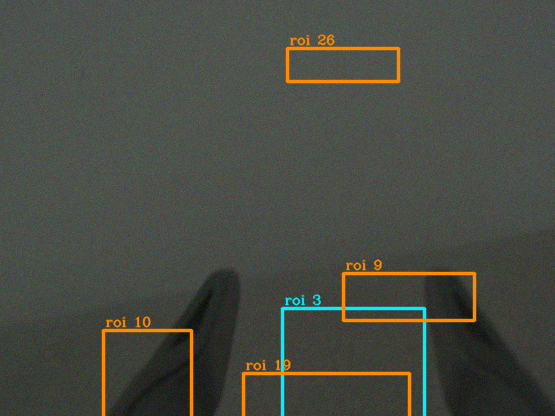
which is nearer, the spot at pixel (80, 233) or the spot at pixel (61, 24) Measured from the camera, the closer of the spot at pixel (80, 233) and the spot at pixel (61, 24) is the spot at pixel (61, 24).
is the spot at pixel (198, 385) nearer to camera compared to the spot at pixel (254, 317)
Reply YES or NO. YES
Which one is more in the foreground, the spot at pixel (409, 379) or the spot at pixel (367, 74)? Between the spot at pixel (409, 379) and the spot at pixel (367, 74), the one more in the foreground is the spot at pixel (409, 379).
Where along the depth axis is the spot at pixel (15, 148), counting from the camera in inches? The spot at pixel (15, 148) sits 28.9 in from the camera.
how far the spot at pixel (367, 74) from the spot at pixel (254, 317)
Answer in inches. A string stretched from the spot at pixel (367, 74) to the spot at pixel (254, 317) would measure 13.6 in.
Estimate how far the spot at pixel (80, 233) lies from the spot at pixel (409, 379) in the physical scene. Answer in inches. The straight-line distance between the spot at pixel (409, 379) and the spot at pixel (80, 233) is 24.7 in.
